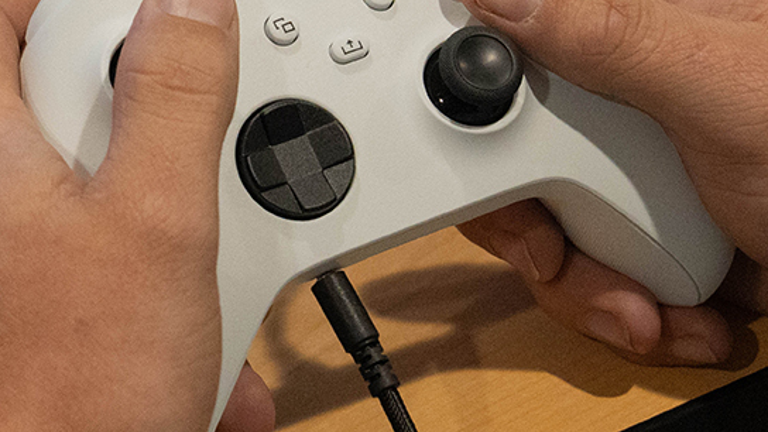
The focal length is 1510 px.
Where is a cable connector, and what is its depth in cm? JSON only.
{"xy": [356, 331], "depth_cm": 31.5}
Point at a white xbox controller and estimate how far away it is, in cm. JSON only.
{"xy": [373, 92], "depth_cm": 31.2}
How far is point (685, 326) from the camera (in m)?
0.344
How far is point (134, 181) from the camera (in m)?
0.287
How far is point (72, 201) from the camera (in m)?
0.289
